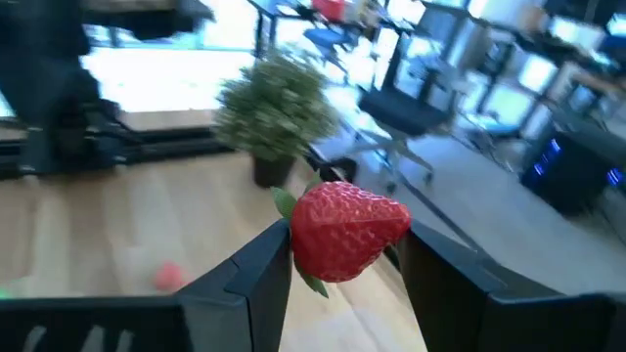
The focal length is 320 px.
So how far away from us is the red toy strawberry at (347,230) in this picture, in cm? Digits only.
9.3
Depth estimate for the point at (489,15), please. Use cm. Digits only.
268.2
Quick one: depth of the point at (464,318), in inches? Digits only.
2.6
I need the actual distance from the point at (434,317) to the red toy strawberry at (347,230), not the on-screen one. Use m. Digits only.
0.032
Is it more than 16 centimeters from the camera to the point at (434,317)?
No
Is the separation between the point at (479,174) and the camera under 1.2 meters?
No
